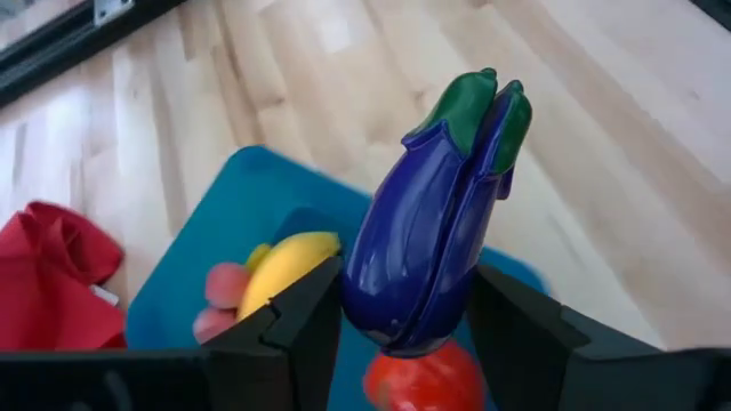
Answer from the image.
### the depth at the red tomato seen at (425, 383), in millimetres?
Somewhere near 175 mm.

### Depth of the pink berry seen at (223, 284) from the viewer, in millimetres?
About 226 mm from the camera.

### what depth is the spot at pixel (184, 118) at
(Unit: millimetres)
Roughly 373 mm.

